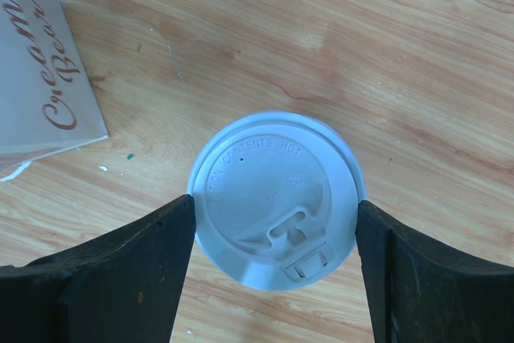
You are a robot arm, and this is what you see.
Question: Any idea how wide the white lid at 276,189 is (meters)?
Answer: 0.079 m.

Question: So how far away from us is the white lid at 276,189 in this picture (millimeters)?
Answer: 144 mm.

